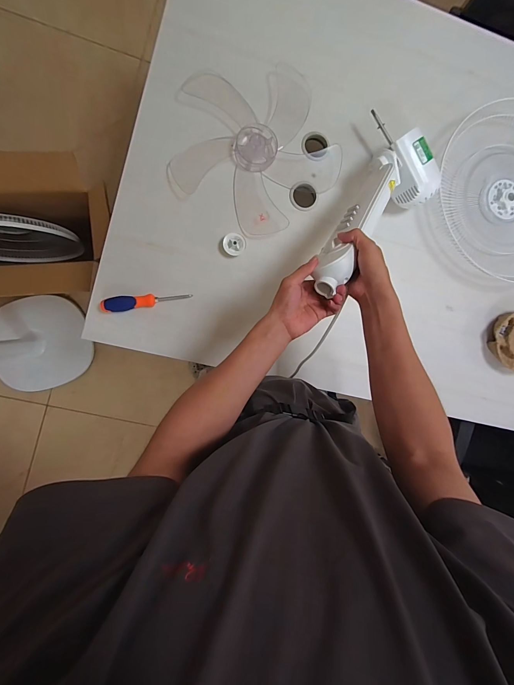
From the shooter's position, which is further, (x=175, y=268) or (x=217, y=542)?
(x=175, y=268)

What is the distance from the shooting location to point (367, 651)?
0.196m

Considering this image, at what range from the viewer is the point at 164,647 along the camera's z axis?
0.652 feet

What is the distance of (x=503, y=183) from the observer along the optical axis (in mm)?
708

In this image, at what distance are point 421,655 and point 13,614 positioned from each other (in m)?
0.262

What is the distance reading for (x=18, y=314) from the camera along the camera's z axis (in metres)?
1.274

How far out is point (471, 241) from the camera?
2.461 ft

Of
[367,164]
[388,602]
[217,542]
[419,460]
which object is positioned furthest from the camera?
[367,164]

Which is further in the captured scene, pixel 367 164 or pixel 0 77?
pixel 0 77

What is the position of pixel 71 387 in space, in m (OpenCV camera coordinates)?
(-0.777, 0.181, 1.346)

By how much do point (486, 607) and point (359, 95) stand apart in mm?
903

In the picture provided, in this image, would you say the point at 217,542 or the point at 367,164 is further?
the point at 367,164

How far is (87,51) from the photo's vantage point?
52.52 inches

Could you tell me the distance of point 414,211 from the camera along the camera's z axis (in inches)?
27.50

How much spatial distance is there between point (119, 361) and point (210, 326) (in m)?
0.781

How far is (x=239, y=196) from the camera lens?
0.686 metres

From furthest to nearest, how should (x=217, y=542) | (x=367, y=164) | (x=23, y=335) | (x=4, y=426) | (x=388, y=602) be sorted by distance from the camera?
(x=4, y=426), (x=23, y=335), (x=367, y=164), (x=217, y=542), (x=388, y=602)

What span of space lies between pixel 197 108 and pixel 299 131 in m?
0.235

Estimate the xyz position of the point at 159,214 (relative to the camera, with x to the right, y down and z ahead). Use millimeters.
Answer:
(-210, -284, 663)

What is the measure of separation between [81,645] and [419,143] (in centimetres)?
83.7

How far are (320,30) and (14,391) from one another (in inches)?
64.40

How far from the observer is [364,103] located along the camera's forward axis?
68.0 cm

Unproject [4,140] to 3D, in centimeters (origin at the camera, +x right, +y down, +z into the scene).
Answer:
(-114.3, -92.8, 140.2)
